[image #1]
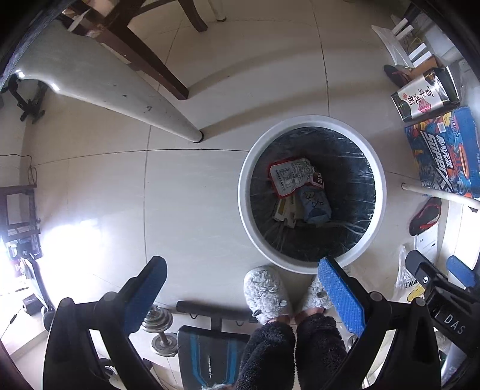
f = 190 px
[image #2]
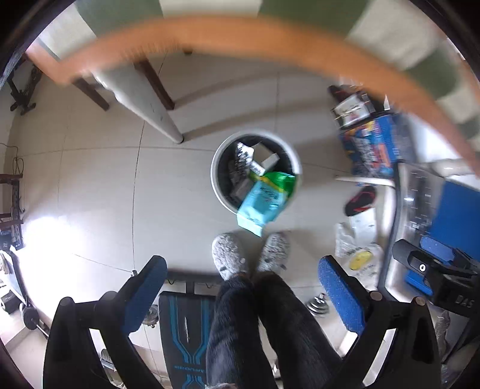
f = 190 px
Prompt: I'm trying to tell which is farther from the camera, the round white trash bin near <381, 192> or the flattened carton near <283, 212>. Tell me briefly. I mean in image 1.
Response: The flattened carton, I'd say.

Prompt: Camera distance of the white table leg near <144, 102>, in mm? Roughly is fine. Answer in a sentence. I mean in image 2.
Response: It's roughly 315 millimeters from the lens.

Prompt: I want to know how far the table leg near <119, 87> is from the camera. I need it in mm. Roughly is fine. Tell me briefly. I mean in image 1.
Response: Estimated at 163 millimeters.

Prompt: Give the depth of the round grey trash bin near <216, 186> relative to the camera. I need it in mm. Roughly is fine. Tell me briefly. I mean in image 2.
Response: Around 486 millimeters.

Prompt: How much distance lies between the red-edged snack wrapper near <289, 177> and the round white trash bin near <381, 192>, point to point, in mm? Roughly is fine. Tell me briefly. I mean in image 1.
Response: About 209 millimeters apart.

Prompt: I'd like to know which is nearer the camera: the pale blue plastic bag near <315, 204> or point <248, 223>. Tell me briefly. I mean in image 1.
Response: Point <248, 223>, I think.

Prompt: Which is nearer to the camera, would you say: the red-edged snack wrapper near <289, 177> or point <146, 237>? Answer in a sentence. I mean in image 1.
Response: The red-edged snack wrapper near <289, 177> is the nearer one.

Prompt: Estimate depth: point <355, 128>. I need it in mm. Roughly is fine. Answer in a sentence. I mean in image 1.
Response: I'd say 478 millimeters.

